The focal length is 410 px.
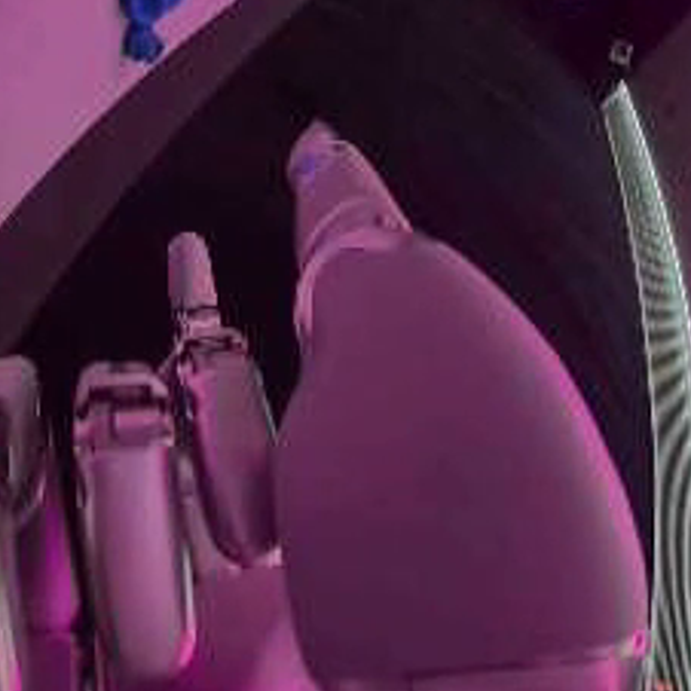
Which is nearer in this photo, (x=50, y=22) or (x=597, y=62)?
(x=50, y=22)

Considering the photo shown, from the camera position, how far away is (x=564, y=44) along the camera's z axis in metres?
2.239

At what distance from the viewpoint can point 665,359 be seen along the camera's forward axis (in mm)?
1369

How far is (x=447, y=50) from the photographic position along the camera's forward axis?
1.452m

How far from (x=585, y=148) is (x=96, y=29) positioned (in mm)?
2213

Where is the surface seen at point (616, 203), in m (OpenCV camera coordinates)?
(1.363, -0.548, 1.776)

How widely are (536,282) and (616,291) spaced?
1.828ft

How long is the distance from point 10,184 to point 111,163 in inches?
5.38

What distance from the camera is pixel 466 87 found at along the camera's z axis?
141.4cm

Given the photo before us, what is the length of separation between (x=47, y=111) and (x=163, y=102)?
0.585ft

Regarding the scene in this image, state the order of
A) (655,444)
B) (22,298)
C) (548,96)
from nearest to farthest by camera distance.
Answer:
(22,298)
(655,444)
(548,96)

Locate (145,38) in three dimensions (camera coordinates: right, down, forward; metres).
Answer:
(-0.120, -0.151, 0.204)

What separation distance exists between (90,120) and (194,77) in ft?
0.594

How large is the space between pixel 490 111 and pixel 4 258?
1.608m

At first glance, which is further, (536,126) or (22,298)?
(536,126)

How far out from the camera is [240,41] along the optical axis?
0.428 metres

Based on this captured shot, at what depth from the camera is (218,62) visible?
15.91 inches

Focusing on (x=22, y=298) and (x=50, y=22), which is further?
(x=22, y=298)

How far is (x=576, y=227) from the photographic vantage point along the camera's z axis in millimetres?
1465

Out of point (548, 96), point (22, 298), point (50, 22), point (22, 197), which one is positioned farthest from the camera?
point (548, 96)

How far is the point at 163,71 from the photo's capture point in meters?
0.292

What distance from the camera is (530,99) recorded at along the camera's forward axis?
166.2cm

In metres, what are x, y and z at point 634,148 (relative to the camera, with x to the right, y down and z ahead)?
(1.631, -0.850, 1.891)
